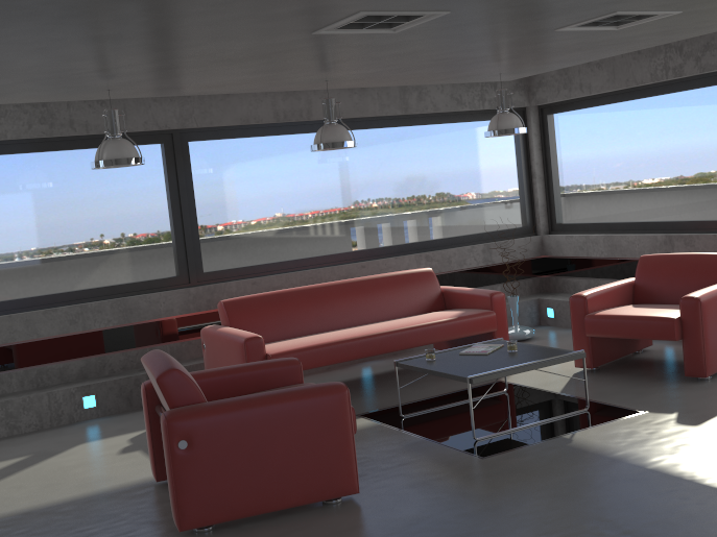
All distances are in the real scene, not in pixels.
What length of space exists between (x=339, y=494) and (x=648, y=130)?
5.85 metres

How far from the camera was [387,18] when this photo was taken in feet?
16.5

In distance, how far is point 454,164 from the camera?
1032cm

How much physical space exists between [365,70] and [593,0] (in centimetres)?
240

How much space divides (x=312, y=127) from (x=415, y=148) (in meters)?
1.29

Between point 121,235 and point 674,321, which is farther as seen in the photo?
point 121,235

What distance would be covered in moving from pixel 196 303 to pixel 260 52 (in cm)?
357

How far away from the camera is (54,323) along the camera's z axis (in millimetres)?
8115

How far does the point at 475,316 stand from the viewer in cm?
824

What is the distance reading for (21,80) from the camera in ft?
19.2

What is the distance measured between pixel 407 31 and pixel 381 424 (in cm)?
287

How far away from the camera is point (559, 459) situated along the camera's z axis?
558 cm

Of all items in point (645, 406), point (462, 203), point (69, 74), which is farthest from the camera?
point (462, 203)

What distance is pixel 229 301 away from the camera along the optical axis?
8.12 metres

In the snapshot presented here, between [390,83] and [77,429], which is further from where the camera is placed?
[390,83]

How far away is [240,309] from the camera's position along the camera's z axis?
8107 millimetres

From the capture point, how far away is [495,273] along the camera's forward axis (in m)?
10.4

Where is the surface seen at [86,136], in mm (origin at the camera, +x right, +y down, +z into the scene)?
(-2440, -1188, 8269)

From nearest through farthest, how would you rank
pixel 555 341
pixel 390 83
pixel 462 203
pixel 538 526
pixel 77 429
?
1. pixel 538 526
2. pixel 77 429
3. pixel 390 83
4. pixel 555 341
5. pixel 462 203

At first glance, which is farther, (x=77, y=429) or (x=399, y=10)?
(x=77, y=429)

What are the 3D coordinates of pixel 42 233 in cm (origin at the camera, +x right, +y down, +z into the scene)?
(-280, -31, 818)

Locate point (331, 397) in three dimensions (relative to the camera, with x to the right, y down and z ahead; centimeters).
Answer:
(-15, 71, 512)

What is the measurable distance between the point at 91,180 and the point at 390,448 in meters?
3.98
